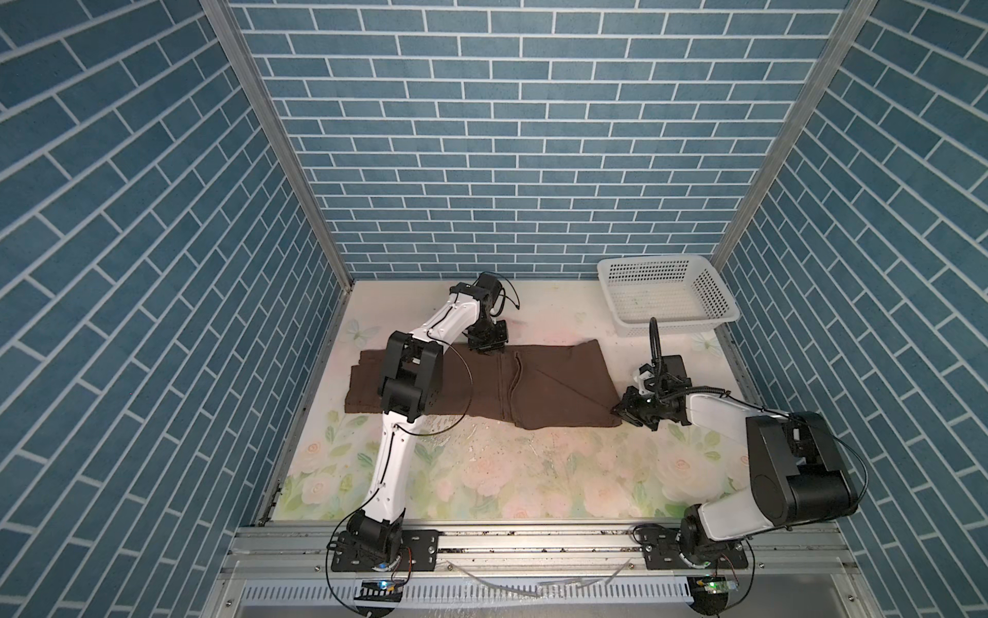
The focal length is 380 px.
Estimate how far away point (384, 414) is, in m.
0.64
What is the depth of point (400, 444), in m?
0.63
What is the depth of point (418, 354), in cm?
64.6
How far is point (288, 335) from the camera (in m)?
0.94
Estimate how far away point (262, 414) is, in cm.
85.0
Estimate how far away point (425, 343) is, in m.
0.63
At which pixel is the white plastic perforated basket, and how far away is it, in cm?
(646, 295), 119.9 cm
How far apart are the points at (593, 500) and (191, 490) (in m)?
0.76
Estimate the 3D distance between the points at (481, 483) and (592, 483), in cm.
24.6
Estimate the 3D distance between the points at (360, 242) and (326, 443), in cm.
58.7
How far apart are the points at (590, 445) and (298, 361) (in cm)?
78.0
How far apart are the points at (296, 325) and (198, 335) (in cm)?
31.6
